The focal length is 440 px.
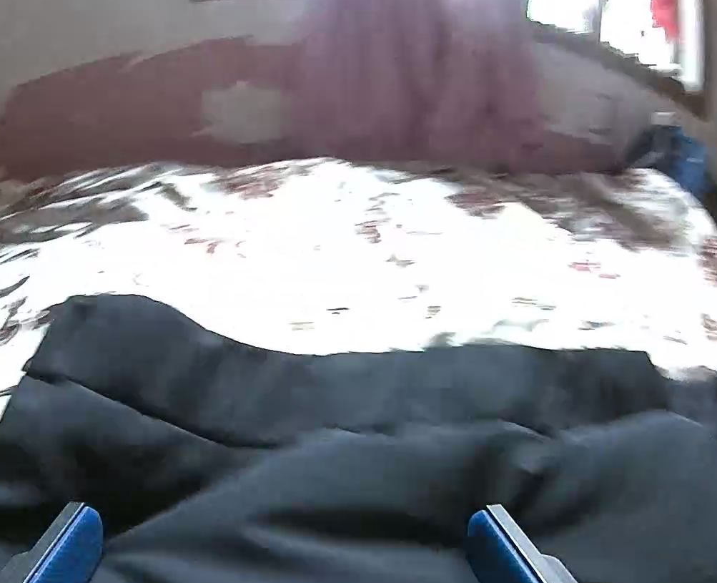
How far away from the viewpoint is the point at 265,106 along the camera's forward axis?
991 mm

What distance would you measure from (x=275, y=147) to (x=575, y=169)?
0.862m

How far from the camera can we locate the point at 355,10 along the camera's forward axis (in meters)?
0.893

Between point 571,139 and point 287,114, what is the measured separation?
811 millimetres

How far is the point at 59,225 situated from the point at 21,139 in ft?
1.604

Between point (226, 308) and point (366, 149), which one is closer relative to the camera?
point (226, 308)

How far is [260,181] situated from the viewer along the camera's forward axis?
0.757 metres

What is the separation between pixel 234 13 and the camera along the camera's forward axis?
887 mm

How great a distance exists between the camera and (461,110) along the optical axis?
3.356 ft

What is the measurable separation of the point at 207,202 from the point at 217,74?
0.463 meters

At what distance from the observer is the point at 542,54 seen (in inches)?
40.88

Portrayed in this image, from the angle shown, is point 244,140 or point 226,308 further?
point 244,140

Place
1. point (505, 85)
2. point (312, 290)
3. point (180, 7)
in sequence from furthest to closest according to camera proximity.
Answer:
point (505, 85) → point (180, 7) → point (312, 290)

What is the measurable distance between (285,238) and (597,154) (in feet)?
3.825

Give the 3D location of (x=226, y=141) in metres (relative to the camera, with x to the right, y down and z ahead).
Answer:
(-0.304, -0.378, 1.009)

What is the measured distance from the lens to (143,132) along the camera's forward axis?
94.6 centimetres

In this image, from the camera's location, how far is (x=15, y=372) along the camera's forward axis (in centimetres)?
21.9

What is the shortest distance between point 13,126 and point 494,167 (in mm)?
1243

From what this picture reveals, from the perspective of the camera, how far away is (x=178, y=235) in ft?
1.440

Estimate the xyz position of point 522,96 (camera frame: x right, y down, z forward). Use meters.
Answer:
(0.445, -0.528, 1.037)

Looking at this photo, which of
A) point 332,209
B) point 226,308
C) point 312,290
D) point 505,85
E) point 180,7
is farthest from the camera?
point 505,85

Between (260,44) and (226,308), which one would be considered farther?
(260,44)

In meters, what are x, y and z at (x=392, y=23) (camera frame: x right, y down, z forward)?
(0.106, -0.645, 0.913)
